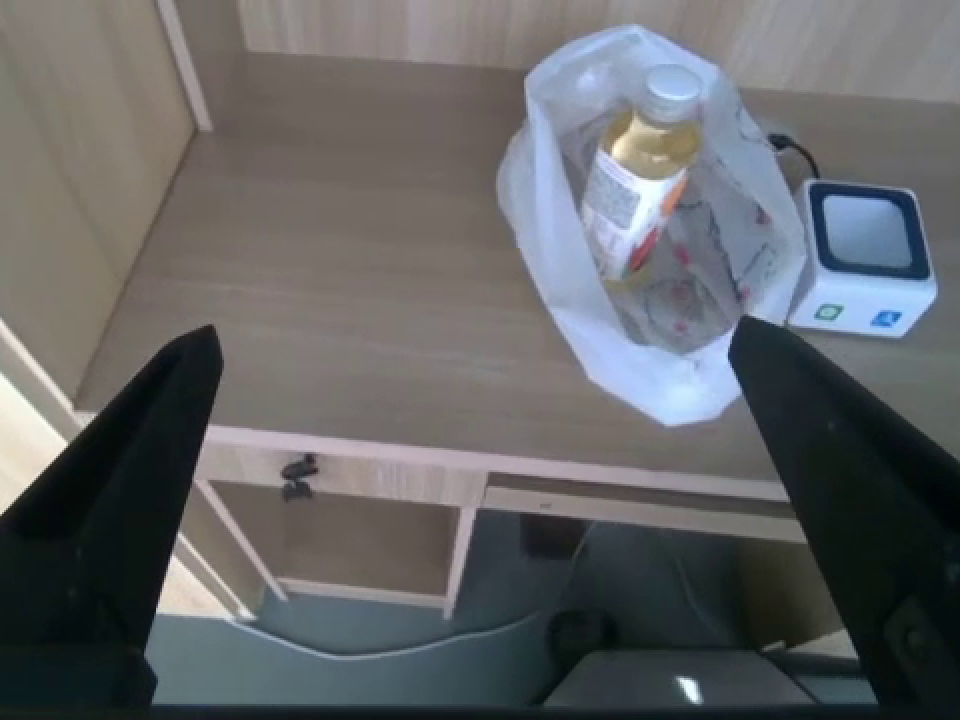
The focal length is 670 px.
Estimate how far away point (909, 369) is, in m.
0.499
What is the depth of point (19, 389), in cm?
42.8
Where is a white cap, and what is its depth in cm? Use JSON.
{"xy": [673, 83], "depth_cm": 41.4}
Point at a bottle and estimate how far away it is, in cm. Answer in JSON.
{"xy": [649, 147], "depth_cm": 43.6}
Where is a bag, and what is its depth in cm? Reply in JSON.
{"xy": [593, 87], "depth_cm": 52.6}
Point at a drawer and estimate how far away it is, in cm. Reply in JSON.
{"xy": [353, 477], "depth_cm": 55.1}
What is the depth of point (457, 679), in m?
1.004
